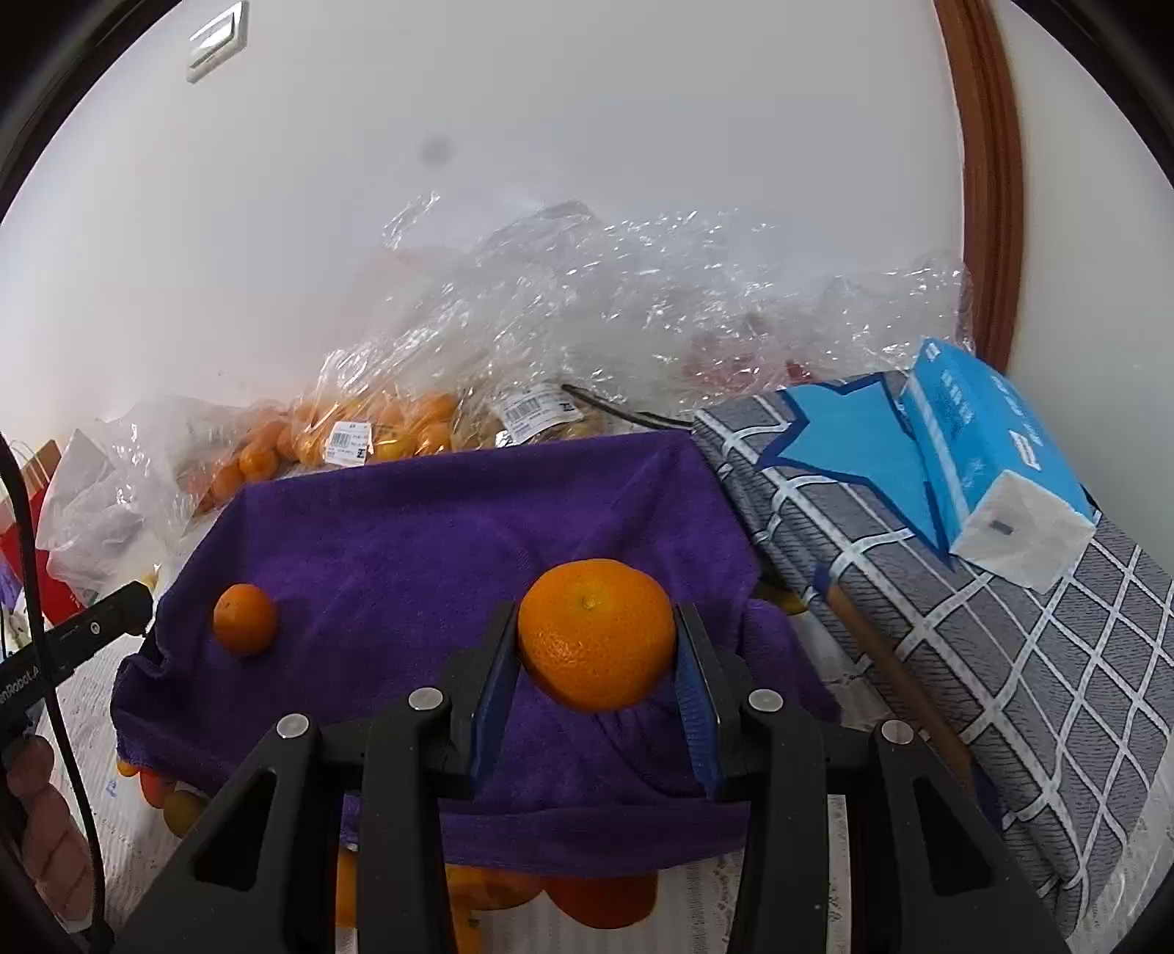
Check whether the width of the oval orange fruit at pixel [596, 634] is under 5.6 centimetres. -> Yes
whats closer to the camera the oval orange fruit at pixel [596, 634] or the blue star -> The oval orange fruit
